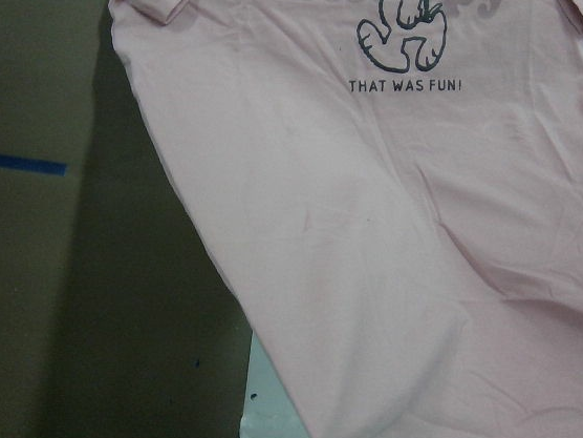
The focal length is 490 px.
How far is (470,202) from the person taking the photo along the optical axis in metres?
0.429

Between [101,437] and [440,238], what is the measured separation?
1.136 feet

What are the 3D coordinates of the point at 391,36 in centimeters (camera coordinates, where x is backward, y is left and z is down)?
(-42.3, -8.7, -15.8)

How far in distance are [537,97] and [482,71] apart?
60mm

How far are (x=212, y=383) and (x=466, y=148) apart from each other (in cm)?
31.3

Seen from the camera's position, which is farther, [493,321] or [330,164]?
[493,321]

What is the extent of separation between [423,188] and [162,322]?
0.256m

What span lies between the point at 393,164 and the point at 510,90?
0.139m

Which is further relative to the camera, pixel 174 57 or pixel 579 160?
pixel 579 160

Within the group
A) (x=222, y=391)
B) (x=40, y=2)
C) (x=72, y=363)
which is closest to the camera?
(x=40, y=2)

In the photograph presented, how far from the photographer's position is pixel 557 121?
18.01 inches

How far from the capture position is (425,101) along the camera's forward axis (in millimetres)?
433

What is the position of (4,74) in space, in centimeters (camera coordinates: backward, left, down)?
(-37.4, 22.4, -11.3)

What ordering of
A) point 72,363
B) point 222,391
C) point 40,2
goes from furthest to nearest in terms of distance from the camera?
point 222,391 > point 72,363 > point 40,2

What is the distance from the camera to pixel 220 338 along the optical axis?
1.454 feet

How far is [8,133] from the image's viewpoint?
382 millimetres

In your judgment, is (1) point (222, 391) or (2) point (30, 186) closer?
(2) point (30, 186)

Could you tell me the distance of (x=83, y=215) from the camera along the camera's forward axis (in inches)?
15.85

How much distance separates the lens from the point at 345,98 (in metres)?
0.415

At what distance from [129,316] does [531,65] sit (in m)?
0.430

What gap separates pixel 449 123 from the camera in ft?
1.438

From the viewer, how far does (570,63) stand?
46.2 centimetres

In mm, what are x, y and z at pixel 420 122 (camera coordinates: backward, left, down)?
(-431, -114, -85)
